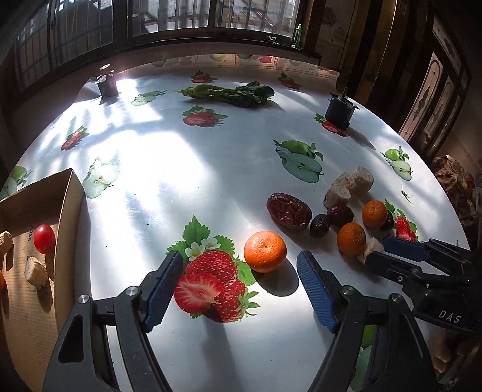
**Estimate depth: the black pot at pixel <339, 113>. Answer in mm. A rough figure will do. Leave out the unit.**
318

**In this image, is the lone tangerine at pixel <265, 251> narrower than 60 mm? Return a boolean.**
True

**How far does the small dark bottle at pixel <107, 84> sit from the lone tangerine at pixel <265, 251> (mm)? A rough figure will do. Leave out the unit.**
592

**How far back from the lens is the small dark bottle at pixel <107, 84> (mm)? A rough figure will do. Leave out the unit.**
348

